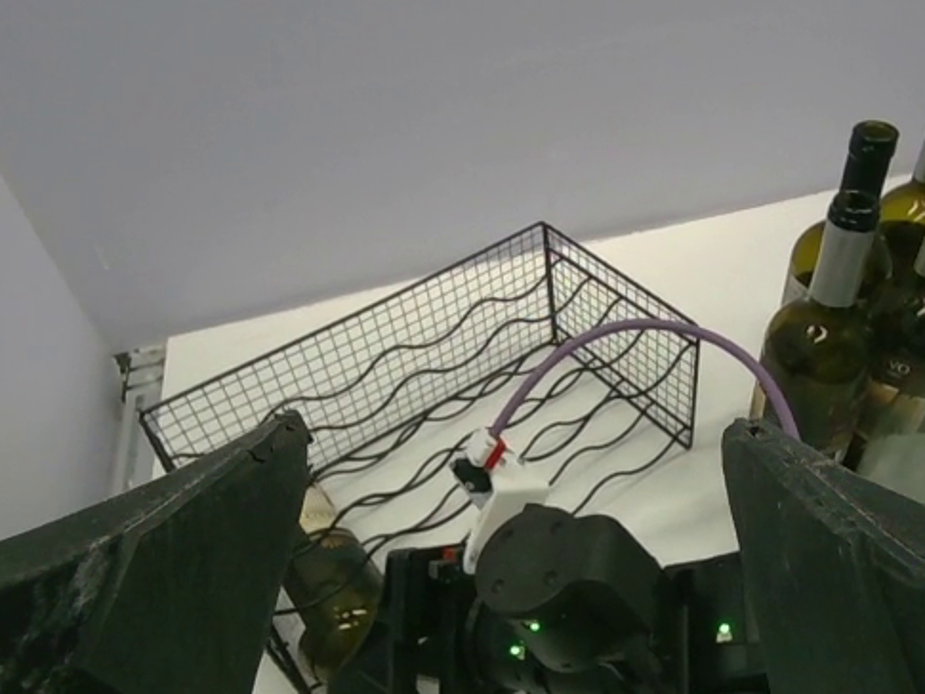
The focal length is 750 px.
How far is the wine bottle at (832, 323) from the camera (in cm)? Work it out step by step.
Actual size ~ 5.8 cm
Edges: (774, 319), (867, 326)
Size in pixels = sqrt((867 - 774)**2 + (326 - 319)**2) = 93 px
Depth = focal length * actual size / size in pixels = 750 * 5.8 / 93 = 46.8 cm
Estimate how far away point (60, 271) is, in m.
0.755
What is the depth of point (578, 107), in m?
0.813
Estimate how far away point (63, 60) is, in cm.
64.3
